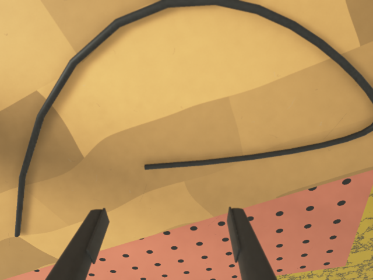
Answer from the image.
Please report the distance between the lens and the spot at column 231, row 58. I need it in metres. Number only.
0.125
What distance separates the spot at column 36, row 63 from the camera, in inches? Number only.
4.9
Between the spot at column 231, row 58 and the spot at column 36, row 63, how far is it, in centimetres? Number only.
11.8
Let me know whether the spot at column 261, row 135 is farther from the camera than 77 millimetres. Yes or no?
yes
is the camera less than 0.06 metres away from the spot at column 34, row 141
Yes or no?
no
